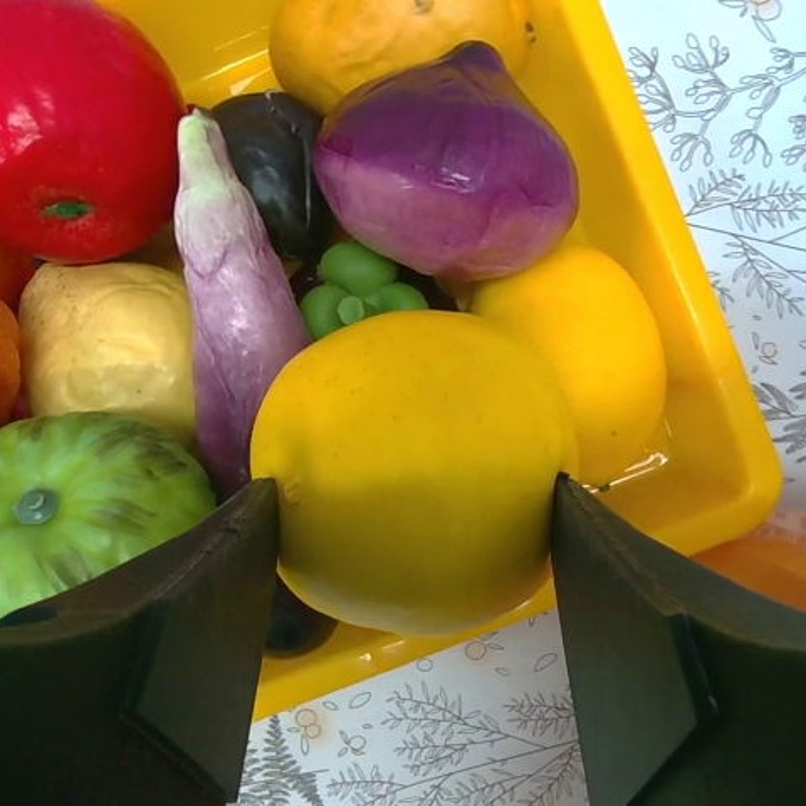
lateral correction for the green ribbed fake fruit: left
fingertip plane to the red apple near [44, 108] (inches): 3.5
fingertip-to-red apple near [44, 108] lateral offset (inches): 3.9 to the left
the lemon near [413, 440] distance (gripper tips) (inches): 0.8
